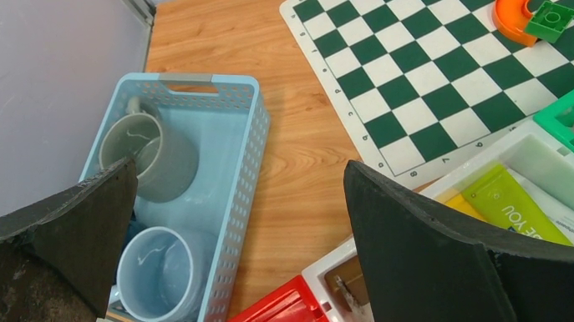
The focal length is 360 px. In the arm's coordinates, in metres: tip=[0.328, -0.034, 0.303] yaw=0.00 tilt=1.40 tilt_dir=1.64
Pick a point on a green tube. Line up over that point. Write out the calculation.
Green tube: at (496, 196)
Where the gripper would land: (334, 261)
Offset right in the picture ~ 0.160 m
Offset up in the picture ~ 0.047 m
Picture right, in the arm's axes = (cos(yaw), sin(yaw)) = (cos(0.00), sin(0.00)) = (1.000, 0.000)
Picture up, in the arm's axes = (-sin(yaw), cos(yaw)) = (0.000, 1.000)
Move = offset right * picture right + offset up * picture up = 0.160 * (1.000, 0.000) + 0.047 * (0.000, 1.000) = (0.160, 0.047) m
New position = tip + move = (0.328, -0.034) + (0.160, 0.047) = (0.488, 0.013) m
Distance to move = sqrt(0.160**2 + 0.047**2) = 0.167 m
Lined up before the move (within 0.02 m)? 0.167 >= 0.02, so no
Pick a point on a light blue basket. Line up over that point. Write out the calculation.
Light blue basket: at (220, 119)
Where the gripper would land: (334, 261)
Offset right in the picture ~ -0.135 m
Offset up in the picture ~ 0.192 m
Picture right, in the arm's axes = (cos(yaw), sin(yaw)) = (cos(0.00), sin(0.00)) = (1.000, 0.000)
Picture up, in the arm's axes = (-sin(yaw), cos(yaw)) = (0.000, 1.000)
Move = offset right * picture right + offset up * picture up = -0.135 * (1.000, 0.000) + 0.192 * (0.000, 1.000) = (-0.135, 0.192) m
New position = tip + move = (0.328, -0.034) + (-0.135, 0.192) = (0.193, 0.158) m
Distance to move = sqrt((-0.135)**2 + 0.192**2) = 0.235 m
Lined up before the move (within 0.02 m)? 0.235 >= 0.02, so no
